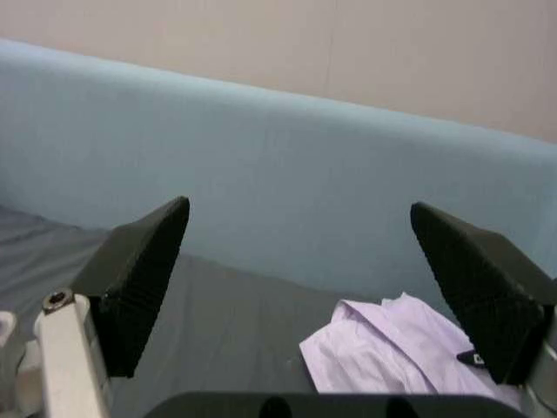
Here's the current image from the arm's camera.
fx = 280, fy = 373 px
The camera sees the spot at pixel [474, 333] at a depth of 9.0 cm.
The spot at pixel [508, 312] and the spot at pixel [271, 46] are 64.8 cm apart.
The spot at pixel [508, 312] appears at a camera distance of 7.7 cm.
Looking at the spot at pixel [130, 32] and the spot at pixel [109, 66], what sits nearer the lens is the spot at pixel [109, 66].
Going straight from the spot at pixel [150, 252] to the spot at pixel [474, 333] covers 10.8 cm.
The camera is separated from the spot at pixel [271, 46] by 64.5 cm.
